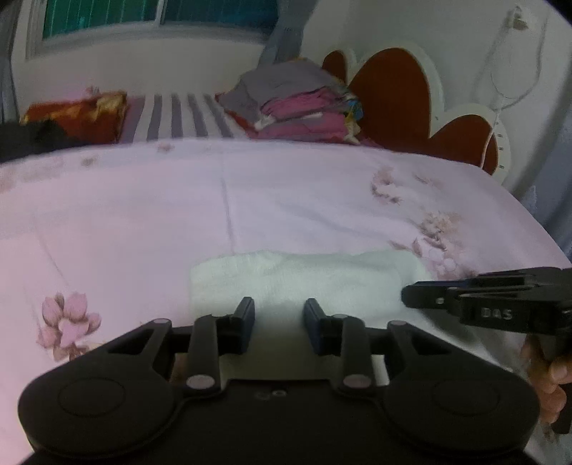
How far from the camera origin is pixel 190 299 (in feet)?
0.549

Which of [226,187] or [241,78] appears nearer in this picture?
[226,187]

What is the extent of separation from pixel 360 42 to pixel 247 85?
2.566 ft

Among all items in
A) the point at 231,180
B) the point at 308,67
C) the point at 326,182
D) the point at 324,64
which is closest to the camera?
the point at 231,180

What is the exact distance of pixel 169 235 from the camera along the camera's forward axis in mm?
204

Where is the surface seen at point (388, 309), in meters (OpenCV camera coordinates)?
(0.082, 0.051, 0.185)

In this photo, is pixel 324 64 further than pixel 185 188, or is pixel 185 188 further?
pixel 324 64

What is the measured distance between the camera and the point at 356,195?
32.4cm

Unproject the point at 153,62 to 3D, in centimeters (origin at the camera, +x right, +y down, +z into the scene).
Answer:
(-75.7, -107.2, 118.5)

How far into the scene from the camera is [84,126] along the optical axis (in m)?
0.696

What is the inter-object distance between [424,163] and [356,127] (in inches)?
34.09

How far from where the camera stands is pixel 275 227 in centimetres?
24.1

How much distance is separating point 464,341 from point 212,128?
1118 mm

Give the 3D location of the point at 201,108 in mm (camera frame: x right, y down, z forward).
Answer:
(-407, -691, 1209)

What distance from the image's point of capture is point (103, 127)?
0.725m

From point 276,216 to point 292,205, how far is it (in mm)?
28

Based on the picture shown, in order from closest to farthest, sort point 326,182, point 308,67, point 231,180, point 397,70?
1. point 231,180
2. point 326,182
3. point 397,70
4. point 308,67

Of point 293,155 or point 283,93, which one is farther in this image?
point 283,93

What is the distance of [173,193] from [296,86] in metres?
1.147

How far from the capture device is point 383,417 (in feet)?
0.152

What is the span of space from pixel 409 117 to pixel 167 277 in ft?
4.125

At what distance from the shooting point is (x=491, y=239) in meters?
0.350

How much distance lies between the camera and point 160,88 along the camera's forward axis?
131.5 centimetres
